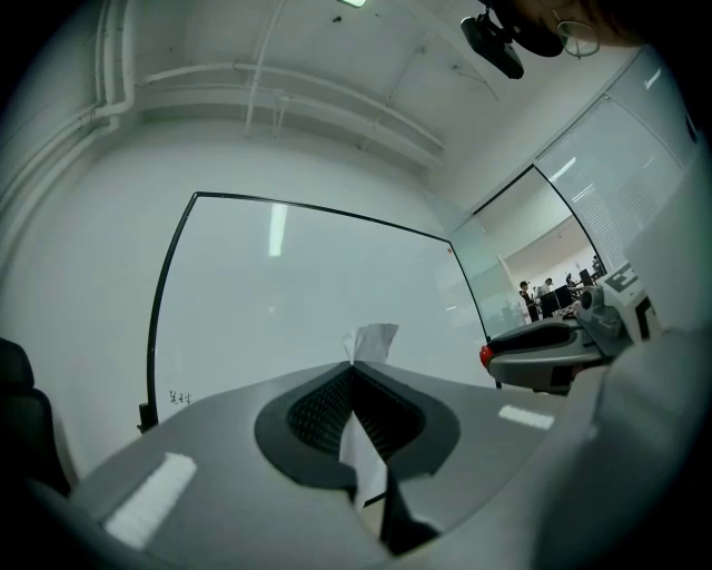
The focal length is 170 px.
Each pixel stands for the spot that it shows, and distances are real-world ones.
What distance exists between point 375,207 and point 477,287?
1008mm

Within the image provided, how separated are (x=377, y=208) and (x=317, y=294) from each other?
119.2 cm

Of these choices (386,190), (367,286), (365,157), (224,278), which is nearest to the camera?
(224,278)

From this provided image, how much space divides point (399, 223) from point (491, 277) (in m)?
0.901

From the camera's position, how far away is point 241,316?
32.2 centimetres

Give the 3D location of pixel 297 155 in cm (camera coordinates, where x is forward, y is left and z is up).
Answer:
(125.9, 51.2, 114.7)

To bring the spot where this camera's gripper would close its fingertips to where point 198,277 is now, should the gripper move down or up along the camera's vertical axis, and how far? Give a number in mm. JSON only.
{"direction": "up", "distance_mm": 64}

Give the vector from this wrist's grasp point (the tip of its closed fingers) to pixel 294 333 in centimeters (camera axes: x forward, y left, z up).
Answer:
(24.8, 14.4, -6.2)

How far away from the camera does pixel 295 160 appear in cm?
120.1

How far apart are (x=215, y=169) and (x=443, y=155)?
9.033ft

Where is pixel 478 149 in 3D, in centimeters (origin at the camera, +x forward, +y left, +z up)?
(150.5, -158.0, 168.9)

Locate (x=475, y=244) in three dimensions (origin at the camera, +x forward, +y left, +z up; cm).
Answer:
(130.5, -109.1, 34.4)

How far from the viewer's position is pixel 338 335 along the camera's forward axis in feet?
1.320

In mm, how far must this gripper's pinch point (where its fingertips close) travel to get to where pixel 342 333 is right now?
310

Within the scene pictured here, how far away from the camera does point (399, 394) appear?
66mm

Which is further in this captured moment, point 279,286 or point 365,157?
point 365,157

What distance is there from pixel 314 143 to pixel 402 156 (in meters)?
1.378

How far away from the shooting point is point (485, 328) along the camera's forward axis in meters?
0.747

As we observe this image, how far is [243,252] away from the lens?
38.0cm

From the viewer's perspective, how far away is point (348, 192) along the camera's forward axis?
129.6 centimetres

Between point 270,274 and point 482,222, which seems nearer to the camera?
point 270,274

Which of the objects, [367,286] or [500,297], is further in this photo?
[500,297]

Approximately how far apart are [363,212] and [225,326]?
119.5 cm

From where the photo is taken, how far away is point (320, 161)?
1355mm

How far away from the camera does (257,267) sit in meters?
0.382

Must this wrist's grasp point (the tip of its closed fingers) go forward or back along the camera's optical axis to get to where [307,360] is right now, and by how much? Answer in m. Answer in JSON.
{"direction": "forward", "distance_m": 0.235}

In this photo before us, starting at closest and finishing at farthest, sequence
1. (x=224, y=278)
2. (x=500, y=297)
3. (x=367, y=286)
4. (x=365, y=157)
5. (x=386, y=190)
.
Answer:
(x=224, y=278) < (x=367, y=286) < (x=500, y=297) < (x=386, y=190) < (x=365, y=157)
